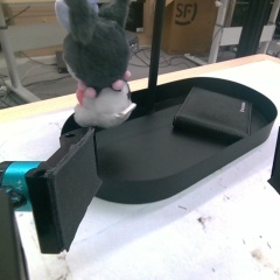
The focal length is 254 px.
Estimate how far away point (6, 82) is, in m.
1.637
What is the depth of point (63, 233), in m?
0.074
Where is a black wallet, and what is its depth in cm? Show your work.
Pixel: (215, 114)
Edges: (181, 107), (250, 125)
Size in the image = √((250 - 181)² + (125 - 107)²) = 71 px
Actual size ≈ 9.5 cm
Distance from the camera = focal length · actual size / size in the image = 254 · 9.5 / 71 = 34.0 cm
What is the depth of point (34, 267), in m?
0.178
